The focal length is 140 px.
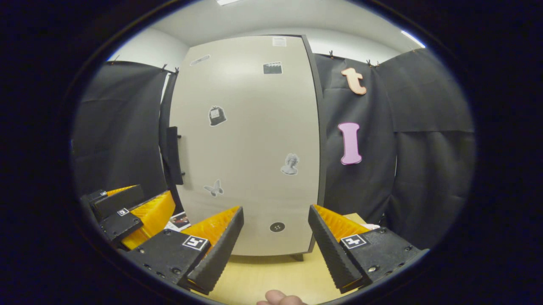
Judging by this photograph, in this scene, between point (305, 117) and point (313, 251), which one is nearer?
point (305, 117)

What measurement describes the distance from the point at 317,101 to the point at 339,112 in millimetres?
629

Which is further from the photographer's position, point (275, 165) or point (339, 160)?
point (339, 160)

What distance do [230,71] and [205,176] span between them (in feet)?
0.88

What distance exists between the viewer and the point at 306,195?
0.917ft

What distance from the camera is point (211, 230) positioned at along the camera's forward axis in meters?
0.09

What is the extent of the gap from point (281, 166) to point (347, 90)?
2.835 ft

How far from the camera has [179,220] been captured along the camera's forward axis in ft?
1.66

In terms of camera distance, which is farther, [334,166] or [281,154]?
[334,166]

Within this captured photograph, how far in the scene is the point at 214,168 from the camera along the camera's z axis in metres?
0.26

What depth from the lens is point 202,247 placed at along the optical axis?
5.9 cm

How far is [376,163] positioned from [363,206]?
363mm

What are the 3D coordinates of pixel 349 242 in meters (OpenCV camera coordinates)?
(0.053, 0.068, 0.063)

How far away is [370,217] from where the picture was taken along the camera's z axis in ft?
2.44

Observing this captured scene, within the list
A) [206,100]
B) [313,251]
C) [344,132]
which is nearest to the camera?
[206,100]

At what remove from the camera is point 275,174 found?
270mm

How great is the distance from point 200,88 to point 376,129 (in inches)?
38.80

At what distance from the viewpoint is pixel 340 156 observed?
0.76 metres

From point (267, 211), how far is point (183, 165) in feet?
0.74

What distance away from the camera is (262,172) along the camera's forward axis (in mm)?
268

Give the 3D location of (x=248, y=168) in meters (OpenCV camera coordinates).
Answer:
(-0.046, 0.029, 0.266)

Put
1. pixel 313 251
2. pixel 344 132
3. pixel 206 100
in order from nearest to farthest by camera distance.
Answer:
pixel 206 100 < pixel 313 251 < pixel 344 132

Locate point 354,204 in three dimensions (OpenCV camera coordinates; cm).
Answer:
(56.8, 38.4, 75.9)
